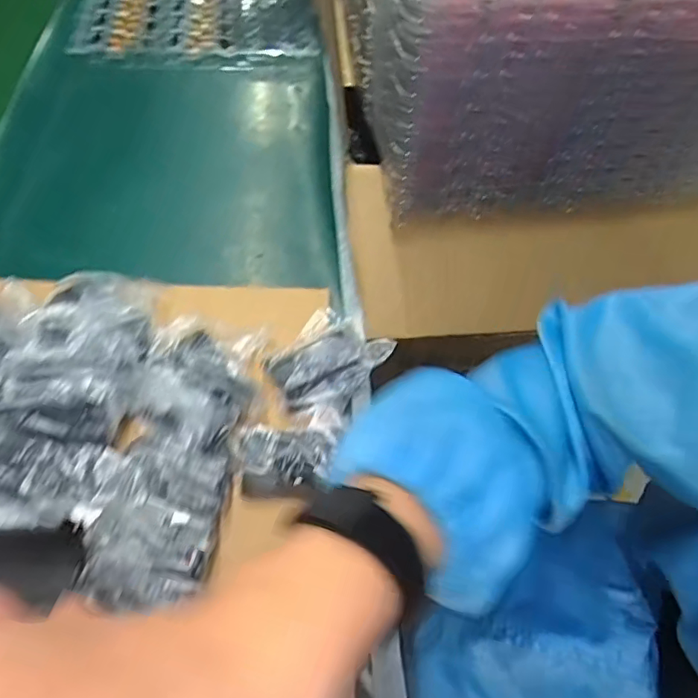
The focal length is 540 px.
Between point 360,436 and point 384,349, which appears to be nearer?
point 360,436

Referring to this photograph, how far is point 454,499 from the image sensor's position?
235mm

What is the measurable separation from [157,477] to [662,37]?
443 millimetres

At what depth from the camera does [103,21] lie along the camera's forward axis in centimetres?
68.1

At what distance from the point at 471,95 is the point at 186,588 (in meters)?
0.362

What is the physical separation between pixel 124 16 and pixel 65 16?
0.230 ft

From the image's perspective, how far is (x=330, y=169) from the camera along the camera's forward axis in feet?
1.888

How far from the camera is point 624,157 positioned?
0.409m

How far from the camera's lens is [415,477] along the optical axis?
241 millimetres

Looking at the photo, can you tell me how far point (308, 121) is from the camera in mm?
606

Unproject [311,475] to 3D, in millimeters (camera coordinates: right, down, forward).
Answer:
(-23, 84, 380)

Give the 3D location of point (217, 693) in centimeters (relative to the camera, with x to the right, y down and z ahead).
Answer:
(-3.5, 9.5, 16.2)

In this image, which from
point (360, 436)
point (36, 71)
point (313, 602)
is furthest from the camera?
point (36, 71)

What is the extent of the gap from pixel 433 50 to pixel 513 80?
6.2 cm

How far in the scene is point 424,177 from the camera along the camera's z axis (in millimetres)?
402

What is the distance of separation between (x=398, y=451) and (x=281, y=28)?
678mm

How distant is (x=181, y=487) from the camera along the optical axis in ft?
1.198

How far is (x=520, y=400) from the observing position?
0.281 m

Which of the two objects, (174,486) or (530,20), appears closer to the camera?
(530,20)

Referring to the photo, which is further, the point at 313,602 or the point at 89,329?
the point at 89,329

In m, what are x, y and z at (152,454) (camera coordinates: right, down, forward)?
(-0.127, 0.066, 0.371)

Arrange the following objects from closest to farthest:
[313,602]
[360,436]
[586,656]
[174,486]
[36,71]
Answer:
[313,602], [360,436], [174,486], [586,656], [36,71]

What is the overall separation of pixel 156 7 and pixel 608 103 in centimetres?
64.2
